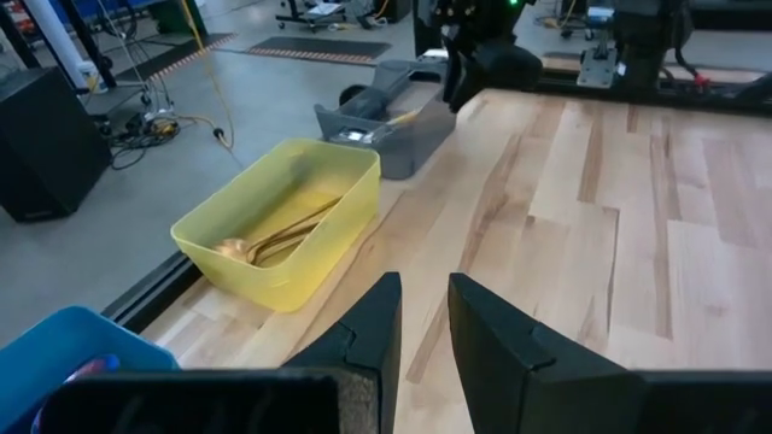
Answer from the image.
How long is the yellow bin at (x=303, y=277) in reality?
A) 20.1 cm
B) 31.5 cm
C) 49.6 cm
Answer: A
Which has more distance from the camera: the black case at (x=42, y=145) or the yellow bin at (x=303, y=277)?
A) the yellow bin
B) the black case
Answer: B
